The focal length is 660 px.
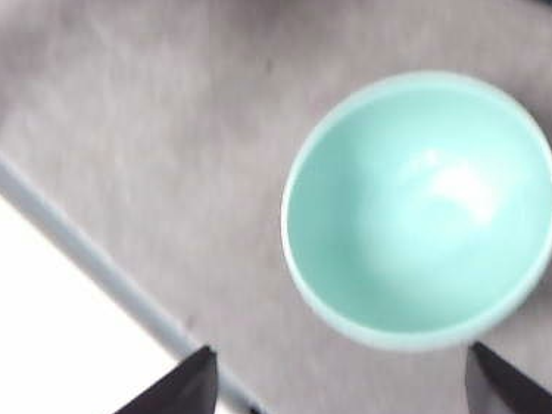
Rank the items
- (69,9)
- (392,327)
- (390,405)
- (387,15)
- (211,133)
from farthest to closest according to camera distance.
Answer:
(69,9) → (211,133) → (387,15) → (390,405) → (392,327)

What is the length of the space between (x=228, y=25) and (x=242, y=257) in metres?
0.152

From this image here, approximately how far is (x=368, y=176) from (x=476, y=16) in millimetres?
107

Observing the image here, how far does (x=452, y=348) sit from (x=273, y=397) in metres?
0.094

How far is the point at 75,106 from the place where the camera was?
45.8cm

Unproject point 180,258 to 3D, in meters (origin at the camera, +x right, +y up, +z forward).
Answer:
(-0.054, -0.029, 0.385)

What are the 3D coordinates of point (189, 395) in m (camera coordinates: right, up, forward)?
(-0.013, -0.029, 0.105)

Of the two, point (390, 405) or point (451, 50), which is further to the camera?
point (451, 50)

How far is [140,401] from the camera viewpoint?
0.102 m

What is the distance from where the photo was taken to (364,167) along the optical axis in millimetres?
330

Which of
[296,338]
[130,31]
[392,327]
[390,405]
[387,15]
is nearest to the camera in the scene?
[392,327]

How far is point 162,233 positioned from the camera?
39.5 cm

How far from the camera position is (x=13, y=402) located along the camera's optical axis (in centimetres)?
40.5

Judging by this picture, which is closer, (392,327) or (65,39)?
(392,327)

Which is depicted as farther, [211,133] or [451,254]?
[211,133]

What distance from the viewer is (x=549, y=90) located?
12.55 inches

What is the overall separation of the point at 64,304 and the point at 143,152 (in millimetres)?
102

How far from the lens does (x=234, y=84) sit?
0.406m

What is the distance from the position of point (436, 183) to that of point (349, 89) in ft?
0.258

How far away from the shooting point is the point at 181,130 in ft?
1.353

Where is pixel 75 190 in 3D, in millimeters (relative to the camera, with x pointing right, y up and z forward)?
(-126, 10, 434)

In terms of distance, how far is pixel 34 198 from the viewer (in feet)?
1.502

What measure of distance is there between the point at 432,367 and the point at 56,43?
0.346m
